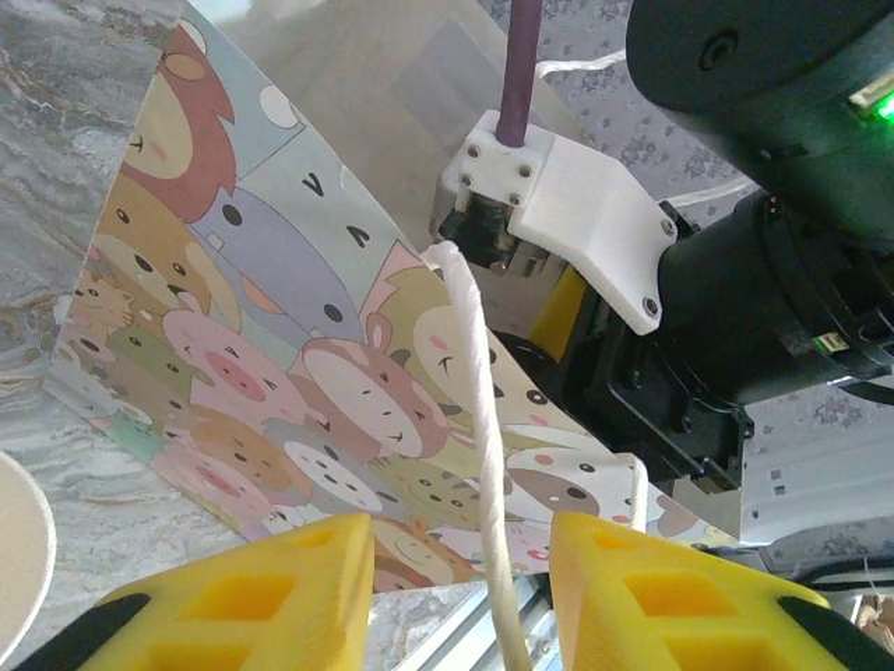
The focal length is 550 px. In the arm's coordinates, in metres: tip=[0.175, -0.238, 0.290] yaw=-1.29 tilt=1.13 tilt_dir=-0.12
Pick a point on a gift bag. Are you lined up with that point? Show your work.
Gift bag: at (259, 336)
Going straight down, the gripper lands at: (116, 614)
Error right in the image: about -0.013 m, ignoring height (the point only appears right of the landing spot because of the viewpoint)
Error up in the image: about 0.079 m
Image right, in the arm's axes = (cos(yaw), sin(yaw)) = (cos(-1.29), sin(-1.29)) = (0.277, -0.961)
Image up, in the arm's axes = (-sin(yaw), cos(yaw)) = (0.961, 0.277)
Move = error right * image right + error up * image up = -0.013 * (0.277, -0.961) + 0.079 * (0.961, 0.277) = (0.072, 0.034) m
New position = tip + move = (0.175, -0.238) + (0.072, 0.034) = (0.247, -0.204) m
Length of the move = sqrt(0.072^2 + 0.034^2) = 0.080 m
Lined up (within 0.02 m)? 0.080 >= 0.02, so no
